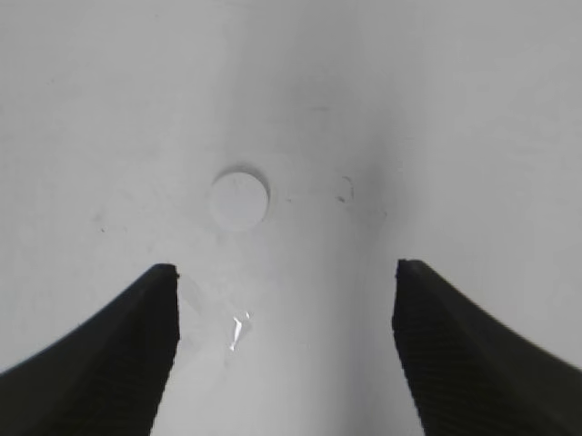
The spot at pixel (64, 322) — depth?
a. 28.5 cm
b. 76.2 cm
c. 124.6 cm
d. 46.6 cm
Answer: a
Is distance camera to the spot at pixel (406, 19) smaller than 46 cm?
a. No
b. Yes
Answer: b
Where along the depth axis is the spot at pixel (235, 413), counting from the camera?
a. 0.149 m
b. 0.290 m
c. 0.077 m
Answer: b
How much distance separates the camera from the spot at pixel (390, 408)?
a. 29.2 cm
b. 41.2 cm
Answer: a
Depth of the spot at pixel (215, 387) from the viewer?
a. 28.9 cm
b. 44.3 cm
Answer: a
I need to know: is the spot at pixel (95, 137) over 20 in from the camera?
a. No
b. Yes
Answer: a
